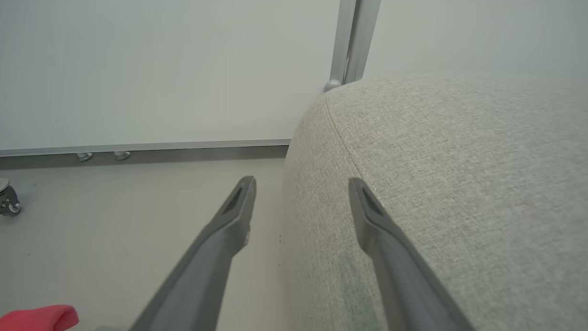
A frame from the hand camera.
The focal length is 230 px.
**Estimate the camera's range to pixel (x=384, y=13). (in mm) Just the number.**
482

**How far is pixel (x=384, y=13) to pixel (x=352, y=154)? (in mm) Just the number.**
446

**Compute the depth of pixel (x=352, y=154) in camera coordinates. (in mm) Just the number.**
180

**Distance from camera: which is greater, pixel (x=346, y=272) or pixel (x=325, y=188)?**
pixel (x=325, y=188)

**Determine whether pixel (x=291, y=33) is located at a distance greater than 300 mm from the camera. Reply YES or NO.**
YES.

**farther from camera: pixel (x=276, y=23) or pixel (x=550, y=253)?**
pixel (x=276, y=23)

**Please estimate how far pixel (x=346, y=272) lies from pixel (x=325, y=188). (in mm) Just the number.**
68

